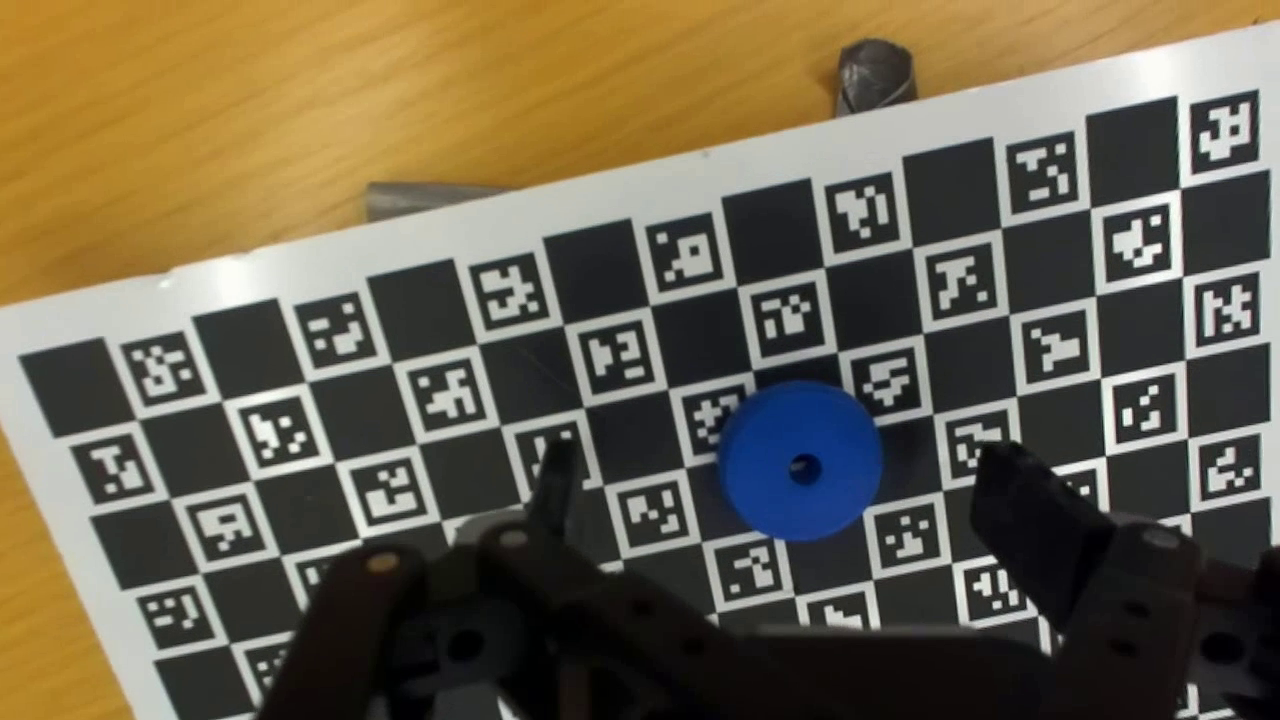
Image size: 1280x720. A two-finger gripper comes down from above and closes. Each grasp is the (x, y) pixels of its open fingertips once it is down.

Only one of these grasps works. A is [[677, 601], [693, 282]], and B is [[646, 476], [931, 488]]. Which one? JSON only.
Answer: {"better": "B", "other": "slips"}

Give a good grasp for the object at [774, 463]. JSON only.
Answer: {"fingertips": [[685, 518], [906, 383]]}

